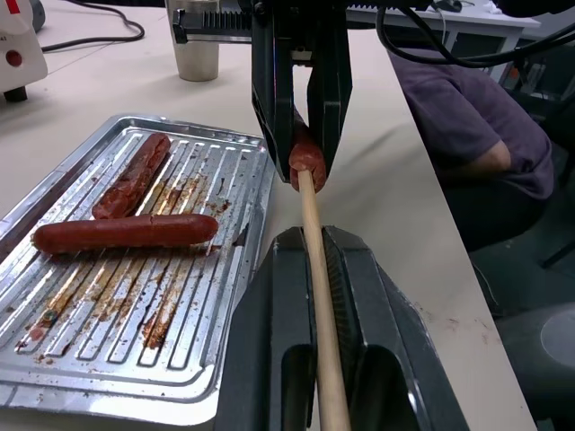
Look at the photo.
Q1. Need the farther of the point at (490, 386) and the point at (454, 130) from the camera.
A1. the point at (454, 130)

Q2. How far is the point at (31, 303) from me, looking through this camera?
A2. about 15.9cm

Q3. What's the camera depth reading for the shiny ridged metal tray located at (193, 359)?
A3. about 14.7cm

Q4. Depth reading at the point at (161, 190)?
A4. about 23.3cm

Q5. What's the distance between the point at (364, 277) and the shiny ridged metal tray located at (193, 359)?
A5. about 10.6cm

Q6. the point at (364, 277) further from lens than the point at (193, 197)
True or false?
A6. false

